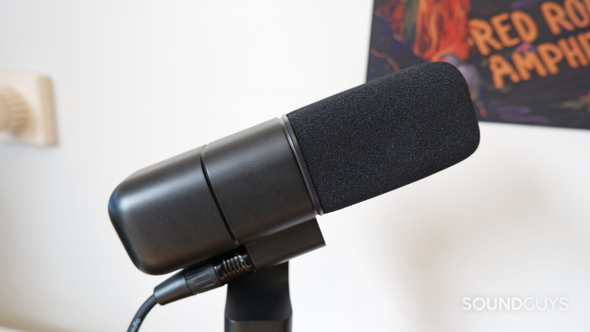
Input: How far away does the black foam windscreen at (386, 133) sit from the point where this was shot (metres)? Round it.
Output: 0.21 m
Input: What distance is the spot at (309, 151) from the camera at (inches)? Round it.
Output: 9 in
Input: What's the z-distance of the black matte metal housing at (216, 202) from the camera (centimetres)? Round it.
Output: 22 cm
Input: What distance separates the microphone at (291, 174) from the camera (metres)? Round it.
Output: 0.22 m
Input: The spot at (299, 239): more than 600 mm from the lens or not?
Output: No
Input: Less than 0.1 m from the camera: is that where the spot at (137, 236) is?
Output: No
